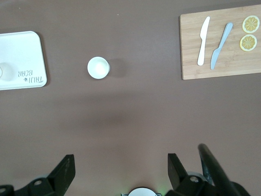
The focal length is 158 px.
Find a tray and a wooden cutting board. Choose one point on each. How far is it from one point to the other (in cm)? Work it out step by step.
Tray: pixel (20, 61), depth ~ 64.7 cm
Wooden cutting board: pixel (228, 57), depth ~ 59.2 cm
Gap across the image ~ 82.6 cm
Depth gap = 64.7 - 59.2 = 5.5 cm
Distance = sqrt(gap across the image**2 + depth gap**2) = sqrt(82.6**2 + 5.5**2) = 82.8 cm
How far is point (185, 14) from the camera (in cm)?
57.2
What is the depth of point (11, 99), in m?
0.683
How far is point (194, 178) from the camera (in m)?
0.104
